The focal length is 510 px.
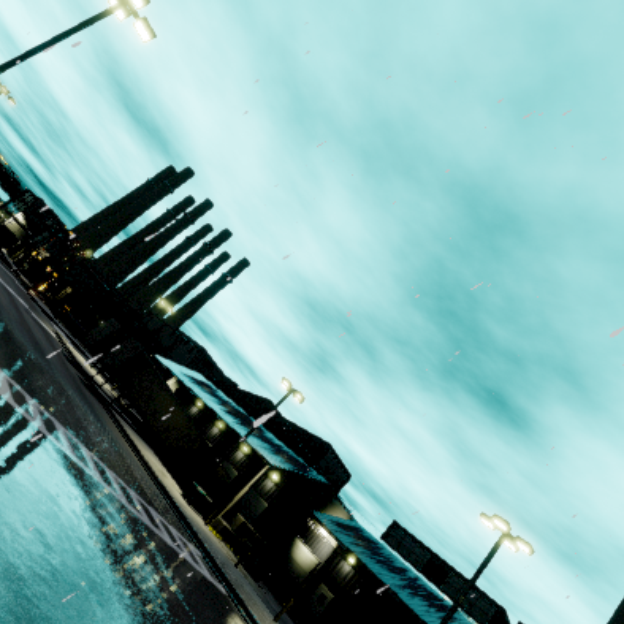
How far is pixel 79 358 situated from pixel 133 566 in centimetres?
3987

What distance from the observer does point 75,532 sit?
1082 cm

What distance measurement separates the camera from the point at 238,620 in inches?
755

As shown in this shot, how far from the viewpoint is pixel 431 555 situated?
4279 centimetres

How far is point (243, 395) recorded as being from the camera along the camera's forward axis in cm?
5288

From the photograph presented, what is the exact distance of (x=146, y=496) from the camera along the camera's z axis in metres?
22.4

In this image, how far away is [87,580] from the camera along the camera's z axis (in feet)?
31.1

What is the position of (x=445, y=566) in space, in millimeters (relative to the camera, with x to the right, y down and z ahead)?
(10407, 19727, 41736)

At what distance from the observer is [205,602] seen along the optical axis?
54.4 ft

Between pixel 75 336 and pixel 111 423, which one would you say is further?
pixel 75 336

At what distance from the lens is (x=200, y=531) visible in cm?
2679

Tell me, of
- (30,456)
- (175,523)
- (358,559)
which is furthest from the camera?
(358,559)

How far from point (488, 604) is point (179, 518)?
84.8 feet

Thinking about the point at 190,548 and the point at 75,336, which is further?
the point at 75,336

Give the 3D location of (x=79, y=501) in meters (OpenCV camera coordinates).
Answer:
(-5.82, 4.65, 12.91)

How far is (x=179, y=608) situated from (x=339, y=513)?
3077cm

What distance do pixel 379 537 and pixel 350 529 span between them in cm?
651

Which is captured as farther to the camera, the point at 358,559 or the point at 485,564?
the point at 358,559

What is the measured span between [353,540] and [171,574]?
25.6 meters

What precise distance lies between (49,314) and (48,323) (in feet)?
40.7

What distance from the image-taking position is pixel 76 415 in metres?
22.7

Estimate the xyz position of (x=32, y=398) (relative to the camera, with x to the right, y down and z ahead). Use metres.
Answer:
(-9.55, 2.86, 17.29)

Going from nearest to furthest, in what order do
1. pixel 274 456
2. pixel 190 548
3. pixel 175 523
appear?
pixel 190 548 < pixel 175 523 < pixel 274 456
